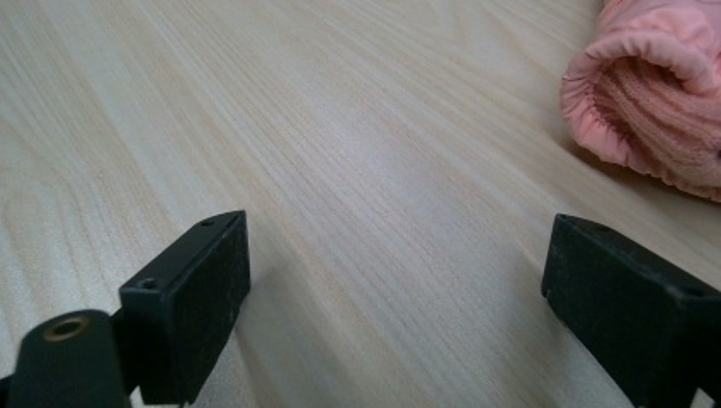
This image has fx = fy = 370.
### camera to the spot at pixel column 626, row 371 distance pls
A rough figure will do. Don't use digits.
sixty-five millimetres

### Camera distance of the pink glove cuff located at column 655, row 94? A rough figure will do. Don't use digits.
ninety-six millimetres

### Depth comparison between the spot at pixel column 67, row 92 and the spot at pixel column 575, row 97: which is farther?
the spot at pixel column 67, row 92

